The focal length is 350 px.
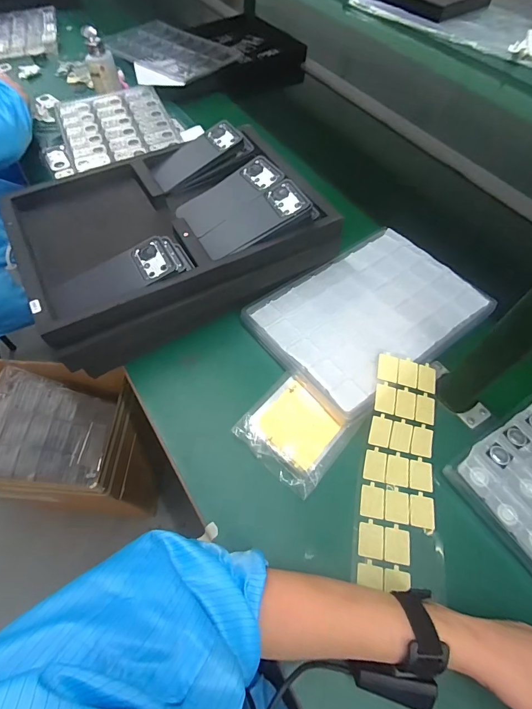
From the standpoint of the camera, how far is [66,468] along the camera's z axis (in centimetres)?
83.1

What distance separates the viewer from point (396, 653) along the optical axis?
277 millimetres

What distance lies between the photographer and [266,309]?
1.755 ft

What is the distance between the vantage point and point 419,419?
0.452 m

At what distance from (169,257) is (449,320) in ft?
1.328

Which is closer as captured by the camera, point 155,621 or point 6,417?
point 155,621

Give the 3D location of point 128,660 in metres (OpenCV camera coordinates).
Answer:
(-0.079, 0.177, 0.193)

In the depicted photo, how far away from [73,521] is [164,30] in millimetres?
1438

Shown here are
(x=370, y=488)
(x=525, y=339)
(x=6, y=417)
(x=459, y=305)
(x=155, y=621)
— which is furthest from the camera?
(x=6, y=417)

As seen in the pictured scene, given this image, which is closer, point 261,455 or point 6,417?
point 261,455

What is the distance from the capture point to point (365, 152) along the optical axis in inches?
43.53

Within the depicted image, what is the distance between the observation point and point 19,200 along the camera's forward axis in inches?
21.58

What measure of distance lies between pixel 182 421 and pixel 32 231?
36.2cm

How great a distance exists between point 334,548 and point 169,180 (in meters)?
0.570

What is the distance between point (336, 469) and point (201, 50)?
115.7cm

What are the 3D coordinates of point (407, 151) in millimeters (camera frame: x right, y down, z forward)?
(390, -558, 1018)

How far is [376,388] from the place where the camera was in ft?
1.482

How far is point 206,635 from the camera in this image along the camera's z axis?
21.6 cm

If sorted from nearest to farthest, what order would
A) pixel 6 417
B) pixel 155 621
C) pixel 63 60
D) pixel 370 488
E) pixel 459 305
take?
pixel 155 621, pixel 370 488, pixel 459 305, pixel 6 417, pixel 63 60

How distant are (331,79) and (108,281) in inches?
38.80

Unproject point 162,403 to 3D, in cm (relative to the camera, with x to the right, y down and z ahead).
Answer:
(-14.0, 6.8, 47.5)

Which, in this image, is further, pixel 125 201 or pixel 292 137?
pixel 292 137

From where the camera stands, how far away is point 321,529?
15.47 inches
